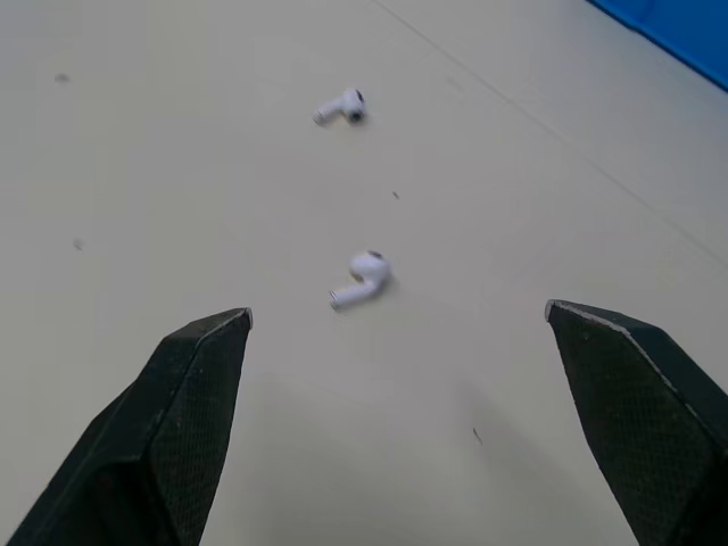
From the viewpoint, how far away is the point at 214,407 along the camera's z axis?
0.08 metres

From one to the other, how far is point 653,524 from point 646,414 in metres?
0.02

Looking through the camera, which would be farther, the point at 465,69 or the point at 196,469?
the point at 465,69

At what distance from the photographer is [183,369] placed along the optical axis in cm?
6.8

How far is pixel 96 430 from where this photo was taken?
0.06 meters

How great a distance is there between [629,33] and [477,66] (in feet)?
0.61

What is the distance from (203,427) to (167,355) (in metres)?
0.01

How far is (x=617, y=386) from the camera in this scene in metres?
0.07

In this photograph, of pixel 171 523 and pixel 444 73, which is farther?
pixel 444 73

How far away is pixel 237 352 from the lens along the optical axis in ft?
0.31

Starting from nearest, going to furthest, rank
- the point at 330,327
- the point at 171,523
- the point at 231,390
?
the point at 171,523
the point at 231,390
the point at 330,327

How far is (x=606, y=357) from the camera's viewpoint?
3.09 inches

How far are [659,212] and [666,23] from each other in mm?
241

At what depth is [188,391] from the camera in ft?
0.22

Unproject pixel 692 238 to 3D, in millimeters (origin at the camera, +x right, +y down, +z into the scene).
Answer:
(189, -21, 254)

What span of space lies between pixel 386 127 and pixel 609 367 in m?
0.21

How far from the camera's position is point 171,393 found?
0.06 m

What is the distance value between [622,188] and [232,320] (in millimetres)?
261

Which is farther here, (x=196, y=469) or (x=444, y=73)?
(x=444, y=73)

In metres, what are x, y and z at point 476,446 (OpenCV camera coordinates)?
(0.031, 0.049, 0.125)

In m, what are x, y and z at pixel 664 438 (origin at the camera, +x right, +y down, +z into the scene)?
(0.044, 0.024, 0.064)

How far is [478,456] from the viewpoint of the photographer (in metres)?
0.12

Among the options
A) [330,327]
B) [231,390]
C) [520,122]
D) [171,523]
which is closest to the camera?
[171,523]
